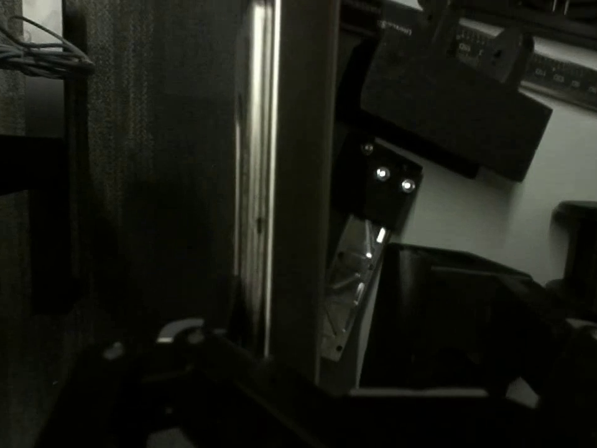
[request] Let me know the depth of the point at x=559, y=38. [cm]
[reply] Maybe 21.4 centimetres.
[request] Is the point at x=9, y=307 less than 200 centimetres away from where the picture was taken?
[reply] Yes.
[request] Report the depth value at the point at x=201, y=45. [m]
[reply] That's 0.940 metres.
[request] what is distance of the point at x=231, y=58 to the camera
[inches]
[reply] The depth is 37.8 inches.
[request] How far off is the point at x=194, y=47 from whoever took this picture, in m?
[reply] Maybe 0.938 metres.
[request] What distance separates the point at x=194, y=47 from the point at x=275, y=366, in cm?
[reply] That's roughly 95.4 centimetres.
